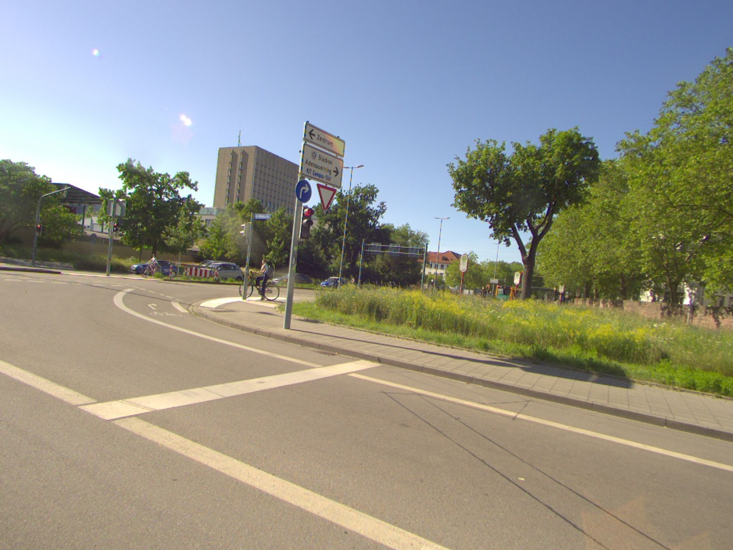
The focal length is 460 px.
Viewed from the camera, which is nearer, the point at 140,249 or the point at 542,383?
the point at 542,383

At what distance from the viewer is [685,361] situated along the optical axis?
37.0 ft

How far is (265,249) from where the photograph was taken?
68.1m

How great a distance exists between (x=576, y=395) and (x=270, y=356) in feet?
18.2

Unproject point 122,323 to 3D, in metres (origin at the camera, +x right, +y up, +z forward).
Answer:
(-5.63, -1.07, 10.24)

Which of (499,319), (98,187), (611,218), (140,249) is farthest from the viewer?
(140,249)

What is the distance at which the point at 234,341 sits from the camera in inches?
391

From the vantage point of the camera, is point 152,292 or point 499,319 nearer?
point 499,319

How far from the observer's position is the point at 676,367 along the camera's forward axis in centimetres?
1115

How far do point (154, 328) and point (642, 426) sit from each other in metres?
9.55

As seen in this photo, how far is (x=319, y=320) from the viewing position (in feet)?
46.8

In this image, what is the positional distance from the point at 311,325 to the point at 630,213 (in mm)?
30908

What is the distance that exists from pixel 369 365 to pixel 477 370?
2272 millimetres

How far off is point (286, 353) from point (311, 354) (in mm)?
554

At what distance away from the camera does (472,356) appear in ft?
36.5

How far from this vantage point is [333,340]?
11171 mm

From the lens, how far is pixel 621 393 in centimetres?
881

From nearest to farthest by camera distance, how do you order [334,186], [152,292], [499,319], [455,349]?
[455,349]
[334,186]
[499,319]
[152,292]

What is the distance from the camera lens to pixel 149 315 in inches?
487

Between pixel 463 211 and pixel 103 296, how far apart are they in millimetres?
19818

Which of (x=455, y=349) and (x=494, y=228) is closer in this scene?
(x=455, y=349)

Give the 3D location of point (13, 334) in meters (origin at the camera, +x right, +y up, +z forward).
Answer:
(-5.96, -0.97, 7.39)

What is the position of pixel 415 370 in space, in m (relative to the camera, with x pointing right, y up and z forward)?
(0.98, -1.85, 9.26)
